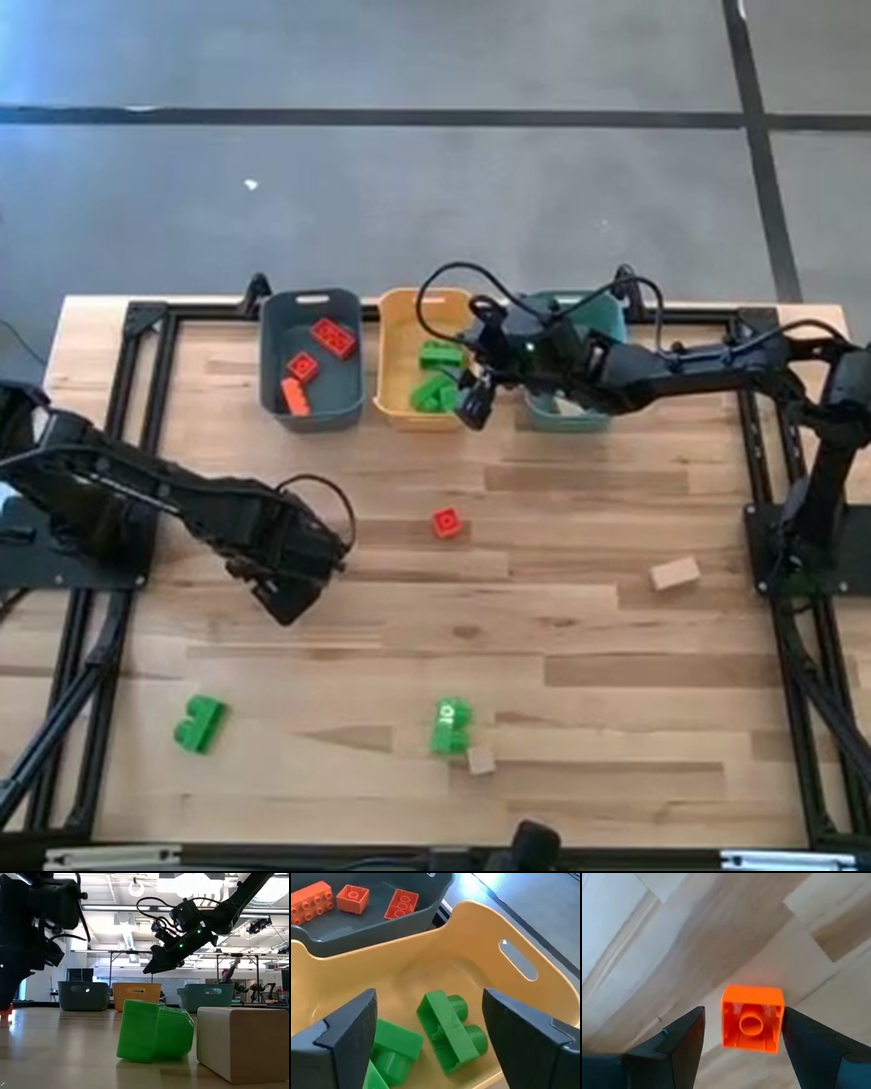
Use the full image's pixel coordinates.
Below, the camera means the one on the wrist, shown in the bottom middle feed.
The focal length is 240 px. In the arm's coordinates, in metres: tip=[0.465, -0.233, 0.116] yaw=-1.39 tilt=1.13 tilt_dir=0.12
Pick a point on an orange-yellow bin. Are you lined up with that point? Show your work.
Orange-yellow bin: at (523, 983)
Where the gripper would land, going straight down: (407, 1070)
Error right in the picture ≈ 0.101 m
Error up in the picture ≈ 0.069 m
Picture right, in the arm's axes = (cos(yaw), sin(yaw)) = (cos(-1.39), sin(-1.39)) = (0.180, -0.984)
Picture up, in the arm's axes = (-sin(yaw), cos(yaw)) = (0.984, 0.180)
Move = error right × picture right + error up × picture up = 0.101 × (0.180, -0.984) + 0.069 × (0.984, 0.180) = (0.086, -0.087) m
Goal = tip + move = (0.465, -0.233) + (0.086, -0.087) = (0.551, -0.320) m
Distance to move = √(0.086² + (-0.087)²) = 0.122 m
Lined up (within 0.02 m)? 0.122 ≥ 0.02, so no
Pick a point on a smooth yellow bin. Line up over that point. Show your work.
Smooth yellow bin: at (486, 972)
Where the gripper would land, going straight down: (407, 1070)
Error right in the picture ≈ 0.082 m
Error up in the picture ≈ 0.101 m
Picture right, in the arm's axes = (cos(yaw), sin(yaw)) = (cos(-1.39), sin(-1.39)) = (0.180, -0.984)
Picture up, in the arm's axes = (-sin(yaw), cos(yaw)) = (0.984, 0.180)
Move = error right × picture right + error up × picture up = 0.082 × (0.180, -0.984) + 0.101 × (0.984, 0.180) = (0.114, -0.063) m
Goal = tip + move = (0.465, -0.233) + (0.114, -0.063) = (0.579, -0.296) m
Distance to move = √(0.114² + (-0.063)²) = 0.130 m
Lined up already (within 0.02 m)? 0.130 ≥ 0.02, so no
